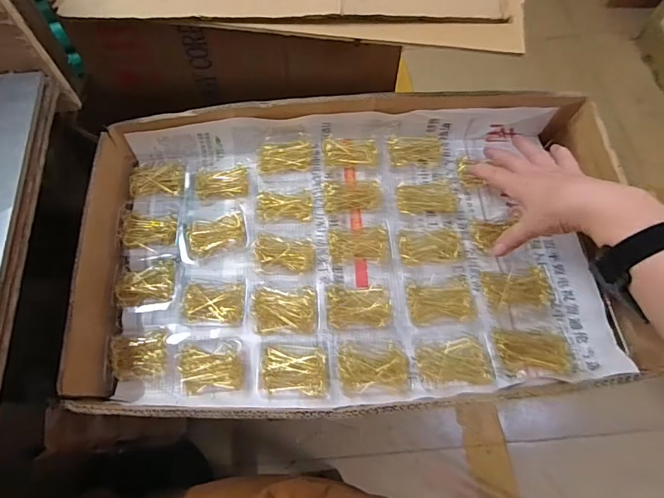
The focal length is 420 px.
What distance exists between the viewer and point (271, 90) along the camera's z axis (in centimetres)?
63.5

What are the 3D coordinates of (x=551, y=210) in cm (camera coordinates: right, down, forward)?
(20.6, -3.8, 42.9)

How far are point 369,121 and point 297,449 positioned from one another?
0.802 m

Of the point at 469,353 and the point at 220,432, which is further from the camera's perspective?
the point at 220,432

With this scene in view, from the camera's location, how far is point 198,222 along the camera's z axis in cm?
52.4

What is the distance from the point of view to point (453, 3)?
1.542 feet

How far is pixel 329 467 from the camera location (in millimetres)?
1022

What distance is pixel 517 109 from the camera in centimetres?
55.5

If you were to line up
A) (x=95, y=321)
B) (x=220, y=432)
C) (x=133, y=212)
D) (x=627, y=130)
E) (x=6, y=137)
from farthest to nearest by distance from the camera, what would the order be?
(x=627, y=130) > (x=220, y=432) > (x=133, y=212) > (x=95, y=321) > (x=6, y=137)

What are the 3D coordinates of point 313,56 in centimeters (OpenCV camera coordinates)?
(-2.8, -27.2, 58.6)

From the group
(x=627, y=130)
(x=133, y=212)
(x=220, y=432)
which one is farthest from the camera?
(x=627, y=130)

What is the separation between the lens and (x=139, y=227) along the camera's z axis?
0.518 m

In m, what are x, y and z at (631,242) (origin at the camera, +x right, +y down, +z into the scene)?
(0.239, -0.007, 0.372)

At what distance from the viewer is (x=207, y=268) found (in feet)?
1.675

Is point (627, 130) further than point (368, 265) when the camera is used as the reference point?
Yes

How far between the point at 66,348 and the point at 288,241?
26.2 cm

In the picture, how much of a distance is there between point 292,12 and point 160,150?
0.250 metres

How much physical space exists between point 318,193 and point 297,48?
0.213 metres

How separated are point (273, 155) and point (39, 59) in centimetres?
28.6

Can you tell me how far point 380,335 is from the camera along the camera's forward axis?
1.605 feet

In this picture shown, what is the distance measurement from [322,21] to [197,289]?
334 millimetres

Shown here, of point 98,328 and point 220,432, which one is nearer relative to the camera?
point 98,328

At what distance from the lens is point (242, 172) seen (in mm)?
544
